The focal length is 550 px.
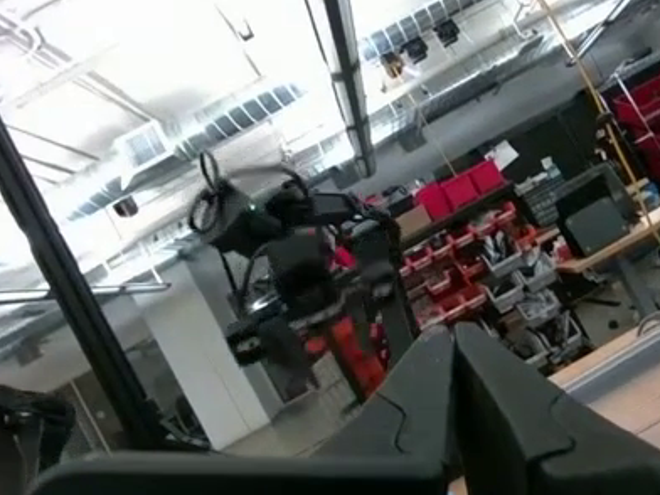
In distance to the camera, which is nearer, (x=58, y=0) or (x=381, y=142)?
(x=58, y=0)

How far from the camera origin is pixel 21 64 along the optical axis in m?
3.04

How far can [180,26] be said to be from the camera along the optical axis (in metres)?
3.28

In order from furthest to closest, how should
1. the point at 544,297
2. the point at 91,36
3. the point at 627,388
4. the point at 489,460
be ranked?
the point at 91,36
the point at 544,297
the point at 627,388
the point at 489,460

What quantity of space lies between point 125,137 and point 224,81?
0.81m

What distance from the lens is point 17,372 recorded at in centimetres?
512.3

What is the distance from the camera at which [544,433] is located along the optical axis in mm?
61

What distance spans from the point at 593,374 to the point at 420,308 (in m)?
2.33

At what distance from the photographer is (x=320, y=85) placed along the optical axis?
431.7 cm

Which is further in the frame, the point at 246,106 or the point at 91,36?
the point at 246,106

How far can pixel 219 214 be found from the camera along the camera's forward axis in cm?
57.6

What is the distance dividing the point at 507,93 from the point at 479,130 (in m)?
0.44

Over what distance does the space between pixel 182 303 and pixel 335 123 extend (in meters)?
2.22

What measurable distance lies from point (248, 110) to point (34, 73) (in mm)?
1374

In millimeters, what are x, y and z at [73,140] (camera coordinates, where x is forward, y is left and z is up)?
(3851, 1692, 710)

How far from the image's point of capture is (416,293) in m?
2.68

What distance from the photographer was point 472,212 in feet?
8.57

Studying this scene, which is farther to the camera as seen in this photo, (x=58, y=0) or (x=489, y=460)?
(x=58, y=0)

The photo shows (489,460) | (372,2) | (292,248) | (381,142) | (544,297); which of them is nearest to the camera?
(489,460)

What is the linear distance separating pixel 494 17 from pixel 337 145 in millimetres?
1768

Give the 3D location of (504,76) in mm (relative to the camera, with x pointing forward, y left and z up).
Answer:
(4849, -1588, 1556)

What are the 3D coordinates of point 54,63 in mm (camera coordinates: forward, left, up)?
(3113, 1461, 987)

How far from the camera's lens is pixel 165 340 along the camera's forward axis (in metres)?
5.32
